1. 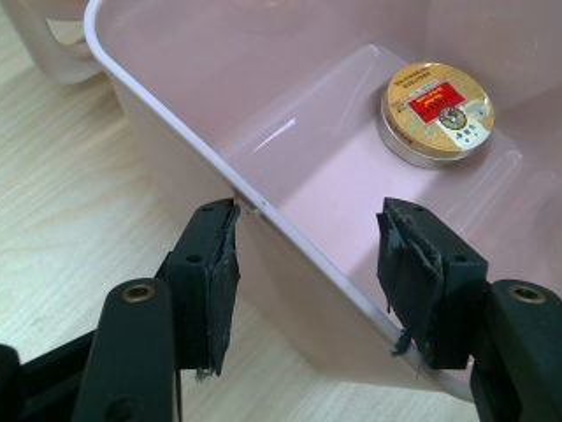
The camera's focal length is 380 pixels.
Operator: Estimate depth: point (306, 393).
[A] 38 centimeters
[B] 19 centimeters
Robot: [B] 19 centimeters
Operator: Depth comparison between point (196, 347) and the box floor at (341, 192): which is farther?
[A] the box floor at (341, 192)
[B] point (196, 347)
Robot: [A] the box floor at (341, 192)
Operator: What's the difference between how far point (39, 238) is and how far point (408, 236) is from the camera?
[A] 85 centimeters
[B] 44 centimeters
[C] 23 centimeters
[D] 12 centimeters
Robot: [D] 12 centimeters
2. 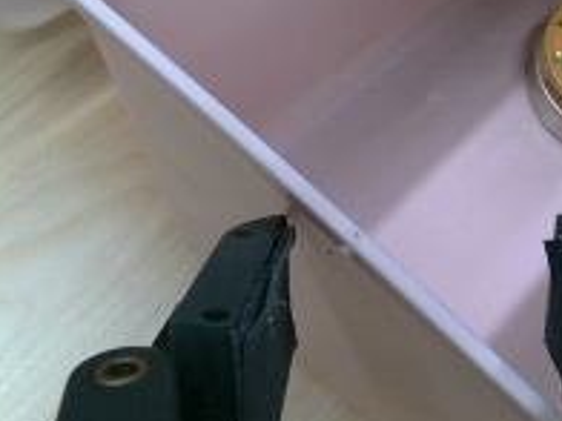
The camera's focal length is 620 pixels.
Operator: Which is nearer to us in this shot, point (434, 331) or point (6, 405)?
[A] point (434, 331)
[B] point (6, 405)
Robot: [A] point (434, 331)
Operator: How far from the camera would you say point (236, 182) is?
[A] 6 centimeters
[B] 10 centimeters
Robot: [B] 10 centimeters
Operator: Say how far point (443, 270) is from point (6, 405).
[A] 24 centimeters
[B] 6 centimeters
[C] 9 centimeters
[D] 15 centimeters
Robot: [D] 15 centimeters
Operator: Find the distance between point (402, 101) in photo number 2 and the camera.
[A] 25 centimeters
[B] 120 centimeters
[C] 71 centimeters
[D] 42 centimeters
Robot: [A] 25 centimeters
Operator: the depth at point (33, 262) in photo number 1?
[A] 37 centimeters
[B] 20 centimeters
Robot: [B] 20 centimeters
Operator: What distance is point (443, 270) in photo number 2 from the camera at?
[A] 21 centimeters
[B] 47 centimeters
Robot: [A] 21 centimeters
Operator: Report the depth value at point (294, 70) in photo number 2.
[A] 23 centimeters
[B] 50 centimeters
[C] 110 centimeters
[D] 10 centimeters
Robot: [A] 23 centimeters
